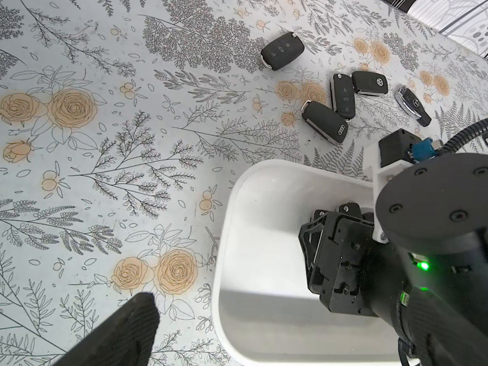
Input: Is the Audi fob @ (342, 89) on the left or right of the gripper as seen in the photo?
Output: Right
